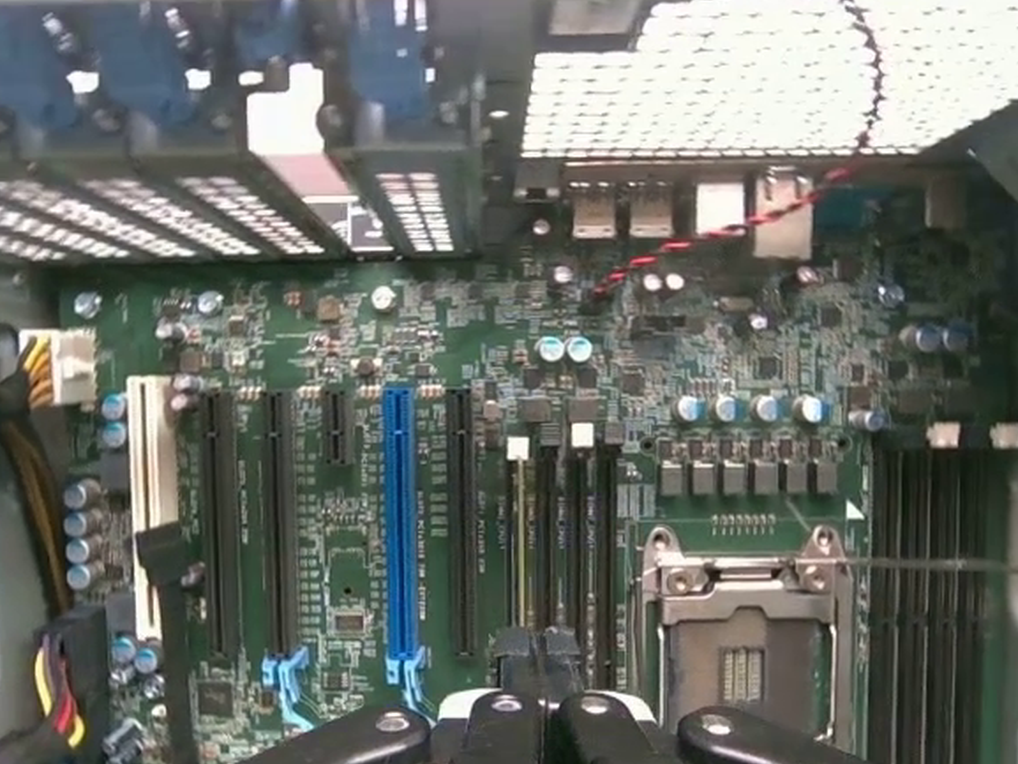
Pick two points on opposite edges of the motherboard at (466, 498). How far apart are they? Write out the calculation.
Actual size ≈ 27.3 cm
Edge pixels: (67, 525), (872, 471)
Size in the image = √((872 − 67)² + (525 − 471)²) = 807 px
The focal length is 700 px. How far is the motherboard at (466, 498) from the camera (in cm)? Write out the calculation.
Depth = focal length × actual size ÷ size in the image = 700 × 27.3 ÷ 807 = 23.7 cm
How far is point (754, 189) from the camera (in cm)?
20.5
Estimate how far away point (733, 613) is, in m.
0.236
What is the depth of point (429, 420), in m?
0.237
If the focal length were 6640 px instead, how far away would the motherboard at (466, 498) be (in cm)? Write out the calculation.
Depth = focal length × actual size ÷ size in the image = 6640 × 27.3 ÷ 807 = 224.6 cm
